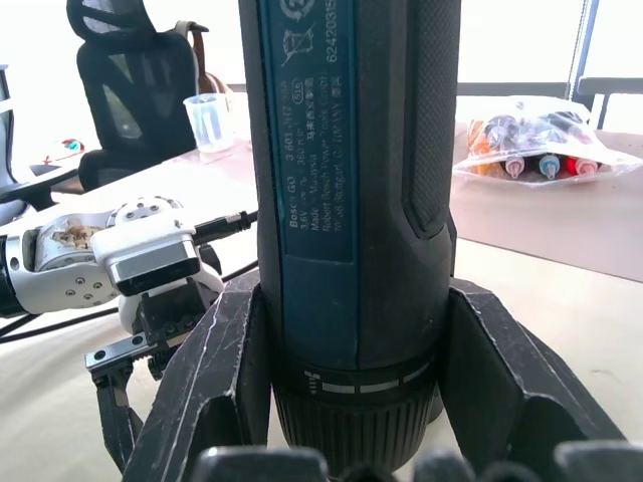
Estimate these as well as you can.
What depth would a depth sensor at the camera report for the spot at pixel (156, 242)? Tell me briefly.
The depth is 19.7 cm.

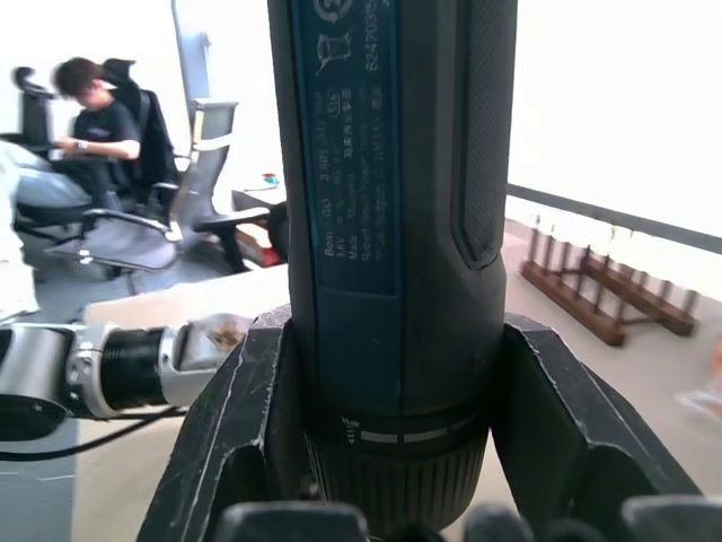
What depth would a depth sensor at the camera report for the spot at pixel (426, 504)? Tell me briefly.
The depth is 8.2 cm.

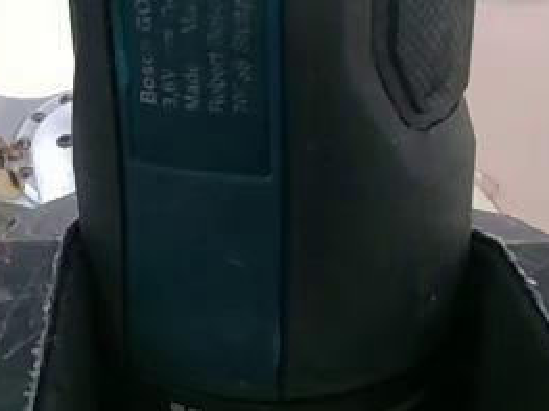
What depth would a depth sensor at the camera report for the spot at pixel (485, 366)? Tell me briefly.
The depth is 8.2 cm.

